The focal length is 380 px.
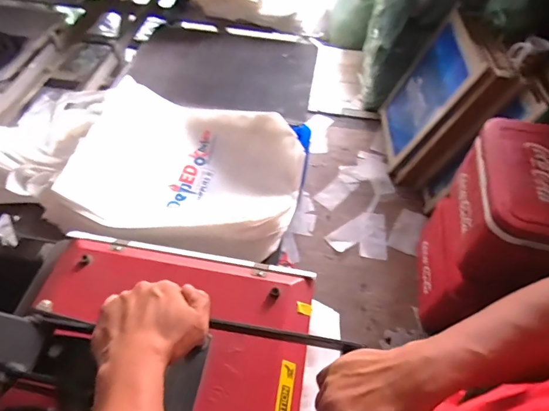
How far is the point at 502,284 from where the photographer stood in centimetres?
120.2

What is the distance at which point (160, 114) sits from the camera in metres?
0.84

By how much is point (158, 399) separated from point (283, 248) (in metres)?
1.38

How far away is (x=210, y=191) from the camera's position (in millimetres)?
784

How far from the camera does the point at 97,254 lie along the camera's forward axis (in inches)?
22.27

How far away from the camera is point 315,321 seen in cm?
56.3

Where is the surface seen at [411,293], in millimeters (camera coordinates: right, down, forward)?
(583, 375, 1619)

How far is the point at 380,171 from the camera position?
6.743ft

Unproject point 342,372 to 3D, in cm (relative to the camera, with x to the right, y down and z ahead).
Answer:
(6.5, 16.0, 36.3)

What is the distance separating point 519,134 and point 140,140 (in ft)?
3.68

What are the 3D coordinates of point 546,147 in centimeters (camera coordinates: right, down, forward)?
(83.3, -17.8, 116.3)

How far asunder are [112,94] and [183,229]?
0.35 meters

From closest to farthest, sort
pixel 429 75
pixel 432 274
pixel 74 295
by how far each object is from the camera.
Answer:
pixel 74 295
pixel 432 274
pixel 429 75

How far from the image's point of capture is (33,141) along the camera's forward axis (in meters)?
0.81

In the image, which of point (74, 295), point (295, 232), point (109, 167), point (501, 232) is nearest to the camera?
point (74, 295)

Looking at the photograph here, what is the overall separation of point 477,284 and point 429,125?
954 millimetres

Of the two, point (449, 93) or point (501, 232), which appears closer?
point (501, 232)

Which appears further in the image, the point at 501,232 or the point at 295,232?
the point at 295,232

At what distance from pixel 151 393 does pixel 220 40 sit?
121.0cm

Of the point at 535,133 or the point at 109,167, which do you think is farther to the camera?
the point at 535,133

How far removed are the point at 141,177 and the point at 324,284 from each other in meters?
1.07

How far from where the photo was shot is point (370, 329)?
1520 mm

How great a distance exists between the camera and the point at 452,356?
0.34 metres
